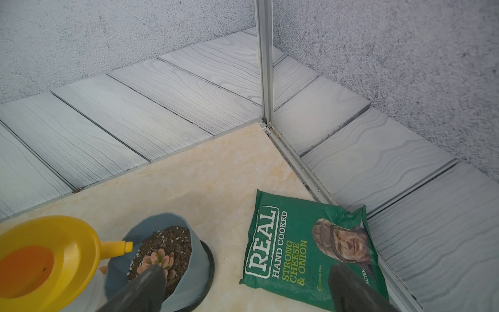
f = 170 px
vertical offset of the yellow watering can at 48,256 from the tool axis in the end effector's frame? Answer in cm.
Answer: 6.4cm down
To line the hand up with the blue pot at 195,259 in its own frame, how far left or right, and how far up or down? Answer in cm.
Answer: 7.8cm left, 14.0cm down
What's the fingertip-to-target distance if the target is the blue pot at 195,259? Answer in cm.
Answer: 19.4cm
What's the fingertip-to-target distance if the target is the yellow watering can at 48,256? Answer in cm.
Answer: 21.6cm
